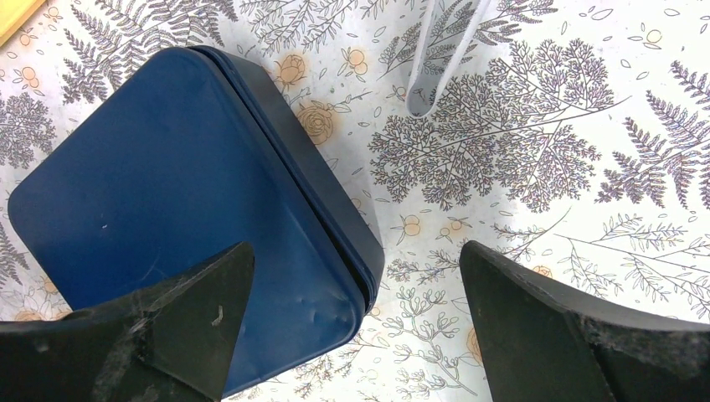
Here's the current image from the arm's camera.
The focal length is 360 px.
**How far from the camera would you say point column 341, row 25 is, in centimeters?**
Roughly 23.4 cm

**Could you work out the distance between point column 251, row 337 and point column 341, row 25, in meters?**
Roughly 0.203 m

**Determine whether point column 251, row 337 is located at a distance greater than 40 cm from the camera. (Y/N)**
N

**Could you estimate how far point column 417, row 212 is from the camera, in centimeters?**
Roughly 25.2 cm

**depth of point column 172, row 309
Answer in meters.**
Roughly 0.085 m

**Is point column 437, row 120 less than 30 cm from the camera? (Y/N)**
Y

